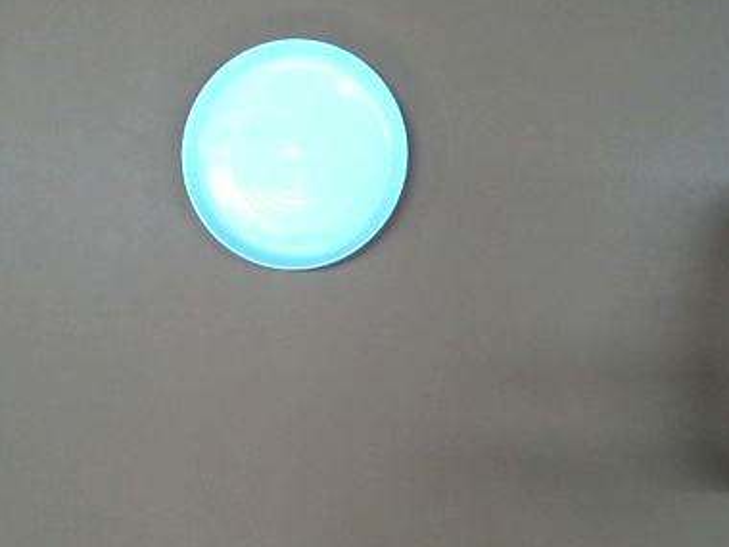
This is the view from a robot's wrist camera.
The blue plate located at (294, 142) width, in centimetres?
18.7
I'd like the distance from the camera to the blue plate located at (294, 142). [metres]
0.619
